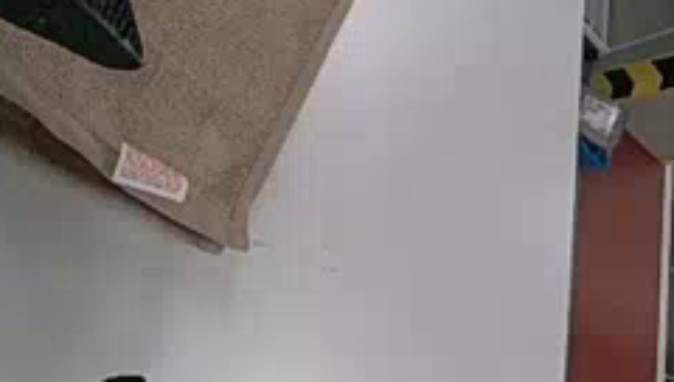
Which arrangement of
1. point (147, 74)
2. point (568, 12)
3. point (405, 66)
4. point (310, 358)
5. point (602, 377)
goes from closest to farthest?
point (147, 74), point (310, 358), point (405, 66), point (568, 12), point (602, 377)

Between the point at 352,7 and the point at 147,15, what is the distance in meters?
0.14

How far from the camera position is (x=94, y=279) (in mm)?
250

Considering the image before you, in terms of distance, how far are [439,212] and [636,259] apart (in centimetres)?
248.2

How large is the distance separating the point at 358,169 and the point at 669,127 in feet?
8.36

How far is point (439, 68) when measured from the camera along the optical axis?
0.41 metres

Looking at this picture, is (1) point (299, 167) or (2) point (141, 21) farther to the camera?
(1) point (299, 167)

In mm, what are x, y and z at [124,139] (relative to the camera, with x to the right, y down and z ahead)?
(-85, -21, 254)

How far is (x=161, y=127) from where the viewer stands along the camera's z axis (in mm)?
266

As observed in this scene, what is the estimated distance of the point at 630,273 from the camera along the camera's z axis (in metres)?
2.49

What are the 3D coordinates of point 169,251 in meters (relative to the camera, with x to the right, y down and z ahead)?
(-0.072, 0.027, 0.272)

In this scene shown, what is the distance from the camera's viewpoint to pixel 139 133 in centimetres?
25.8

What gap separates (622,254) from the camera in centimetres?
244.7

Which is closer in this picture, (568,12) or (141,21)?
(141,21)

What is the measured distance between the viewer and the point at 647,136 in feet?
8.46

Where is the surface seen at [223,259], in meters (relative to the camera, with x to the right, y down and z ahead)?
(-0.053, 0.032, 0.289)

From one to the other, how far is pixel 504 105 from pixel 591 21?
208.1 cm

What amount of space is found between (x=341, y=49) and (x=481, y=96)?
5.43 inches

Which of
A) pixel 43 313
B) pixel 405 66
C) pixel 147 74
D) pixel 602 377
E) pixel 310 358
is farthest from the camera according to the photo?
pixel 602 377

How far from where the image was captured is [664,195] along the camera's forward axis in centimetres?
286.0

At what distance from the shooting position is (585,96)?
2168 millimetres

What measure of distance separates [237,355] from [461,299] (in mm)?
176

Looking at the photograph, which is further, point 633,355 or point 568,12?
point 633,355
